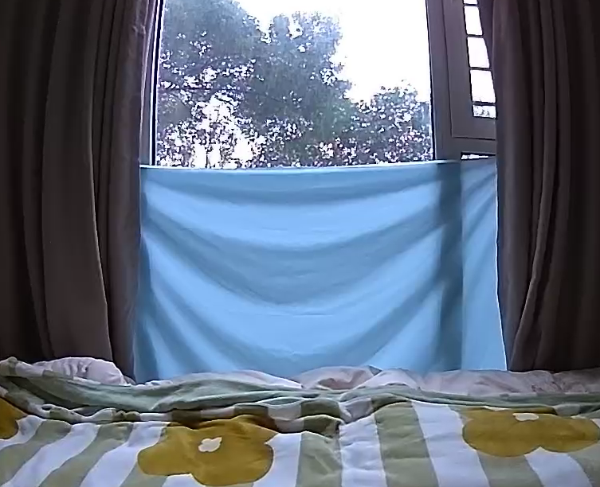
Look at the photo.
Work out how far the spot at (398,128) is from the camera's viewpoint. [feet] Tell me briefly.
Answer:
Looks like 4.4 feet.
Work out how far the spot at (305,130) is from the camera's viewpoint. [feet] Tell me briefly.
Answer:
Looks like 4.4 feet.
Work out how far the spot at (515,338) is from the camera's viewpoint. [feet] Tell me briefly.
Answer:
Looks like 4.0 feet.
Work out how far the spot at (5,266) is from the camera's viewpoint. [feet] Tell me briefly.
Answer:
Looks like 4.2 feet.
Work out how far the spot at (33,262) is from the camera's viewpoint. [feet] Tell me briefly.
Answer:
Looks like 4.1 feet.
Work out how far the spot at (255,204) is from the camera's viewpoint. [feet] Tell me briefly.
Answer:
Looks like 4.4 feet.
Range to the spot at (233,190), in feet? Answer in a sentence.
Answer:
I'd say 4.4 feet.
